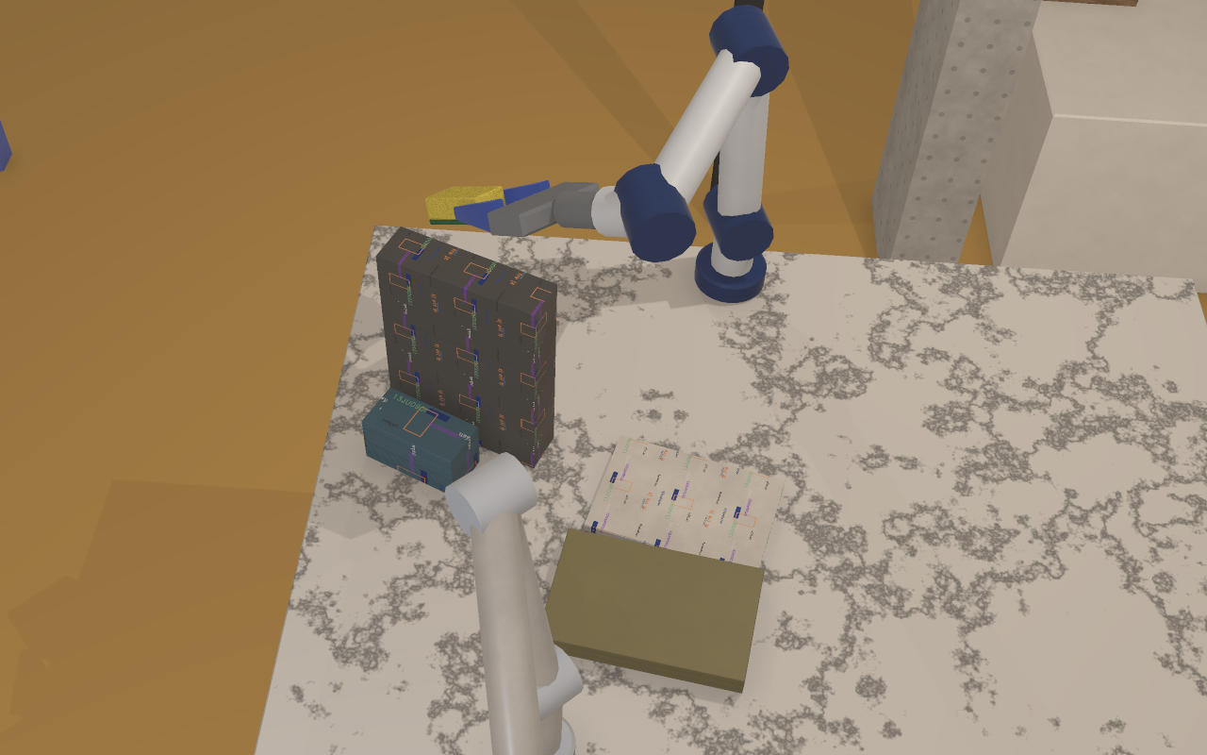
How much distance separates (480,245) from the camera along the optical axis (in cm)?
205.2

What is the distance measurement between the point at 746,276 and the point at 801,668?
593 mm

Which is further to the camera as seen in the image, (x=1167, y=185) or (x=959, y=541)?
(x=1167, y=185)

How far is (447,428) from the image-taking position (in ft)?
5.708

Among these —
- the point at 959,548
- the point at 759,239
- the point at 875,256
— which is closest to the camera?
the point at 959,548

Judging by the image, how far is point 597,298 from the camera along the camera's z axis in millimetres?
1992

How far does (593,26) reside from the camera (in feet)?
11.541

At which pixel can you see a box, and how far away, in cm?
(421, 440), 172.7 cm

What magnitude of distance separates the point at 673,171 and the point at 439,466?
45.5 cm

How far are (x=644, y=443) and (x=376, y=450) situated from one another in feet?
1.106

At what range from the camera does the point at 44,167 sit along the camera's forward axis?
3.101 meters

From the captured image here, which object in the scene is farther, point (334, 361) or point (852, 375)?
point (334, 361)

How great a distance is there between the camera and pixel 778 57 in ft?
5.541

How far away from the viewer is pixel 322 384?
273.2cm

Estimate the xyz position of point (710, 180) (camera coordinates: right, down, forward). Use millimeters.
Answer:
(237, -436, 3162)

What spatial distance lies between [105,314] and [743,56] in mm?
1649

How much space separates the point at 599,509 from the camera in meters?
1.745

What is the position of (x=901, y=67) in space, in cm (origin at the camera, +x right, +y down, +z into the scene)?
(72.2, -75.2, 346.1)
